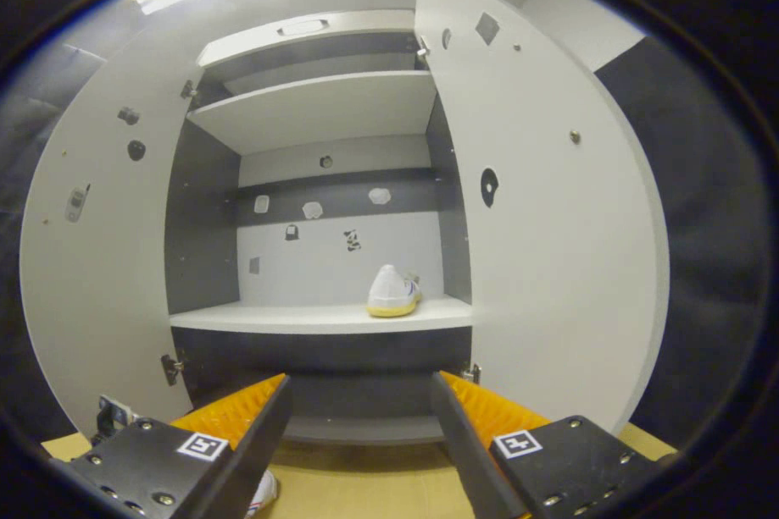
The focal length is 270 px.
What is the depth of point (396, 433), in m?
0.345
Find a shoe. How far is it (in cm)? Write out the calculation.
Position in the image: (396, 290)
Endpoints: (371, 286), (417, 304)
Span in the image = √((417 − 371)² + (304 − 286)²) = 49 px
Real span ≈ 6.8 cm
Distance from the camera = focal length × real span ÷ span in the image = 270 × 6.8 ÷ 49 = 37.5 cm
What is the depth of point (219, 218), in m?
0.554
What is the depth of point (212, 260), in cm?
53.0
